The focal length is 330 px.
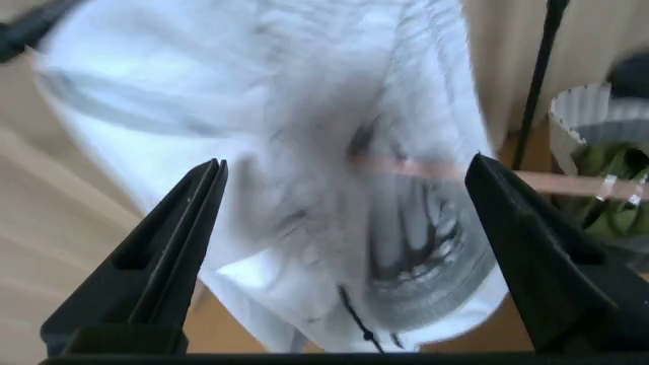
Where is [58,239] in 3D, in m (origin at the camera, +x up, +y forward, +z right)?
(-0.148, 0.828, -0.665)

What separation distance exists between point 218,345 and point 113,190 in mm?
765

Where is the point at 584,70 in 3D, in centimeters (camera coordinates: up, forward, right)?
(37.3, 109.9, 88.7)

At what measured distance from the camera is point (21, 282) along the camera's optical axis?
871mm

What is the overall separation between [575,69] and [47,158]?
1.496 m

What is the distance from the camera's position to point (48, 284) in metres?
0.910

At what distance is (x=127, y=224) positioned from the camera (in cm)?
86.8

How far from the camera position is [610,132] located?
94.3 centimetres

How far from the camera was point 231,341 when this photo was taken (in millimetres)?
1253

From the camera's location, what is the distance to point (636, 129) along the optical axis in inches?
35.97

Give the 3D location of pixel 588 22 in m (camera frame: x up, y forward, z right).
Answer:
(0.462, 0.953, 0.781)

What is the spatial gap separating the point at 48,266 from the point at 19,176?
0.314m

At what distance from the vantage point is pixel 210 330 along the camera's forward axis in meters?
1.299

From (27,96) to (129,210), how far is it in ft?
1.146

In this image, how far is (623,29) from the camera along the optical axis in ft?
3.376

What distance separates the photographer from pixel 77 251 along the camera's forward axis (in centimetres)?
87.7

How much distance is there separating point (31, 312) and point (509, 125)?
1.654 m
